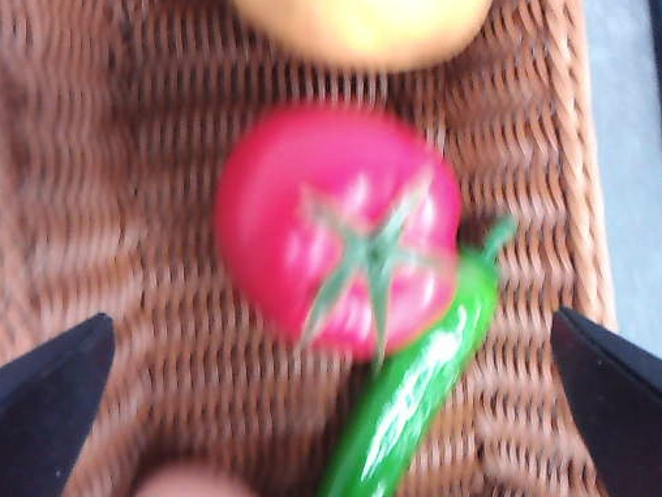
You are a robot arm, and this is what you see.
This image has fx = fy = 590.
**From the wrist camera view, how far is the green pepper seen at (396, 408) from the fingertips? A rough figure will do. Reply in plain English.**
Measured from the fingertips, the green pepper seen at (396, 408) is 11 cm away.

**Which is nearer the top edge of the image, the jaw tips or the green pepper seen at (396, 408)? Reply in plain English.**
The jaw tips are nearer the top of the image than the green pepper seen at (396, 408).

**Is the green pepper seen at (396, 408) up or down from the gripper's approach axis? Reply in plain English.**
For pointing at the green pepper seen at (396, 408), the required vertical shift in the gripper frame is down.

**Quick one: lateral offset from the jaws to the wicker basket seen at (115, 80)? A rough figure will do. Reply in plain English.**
The horizontal offset in the image from the tool tip to the wicker basket seen at (115, 80) is 9 cm to the left.

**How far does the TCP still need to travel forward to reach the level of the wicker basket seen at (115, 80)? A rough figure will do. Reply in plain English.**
Along the tool axis, the wicker basket seen at (115, 80) sits beyond the tool tip by 12 cm.

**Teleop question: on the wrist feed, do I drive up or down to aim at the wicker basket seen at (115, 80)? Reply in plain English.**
Seen from the hand camera, aiming at the wicker basket seen at (115, 80) calls for a shift up.

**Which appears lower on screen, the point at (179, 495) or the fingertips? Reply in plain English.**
In the image, the point at (179, 495) appears lower than the fingertips.

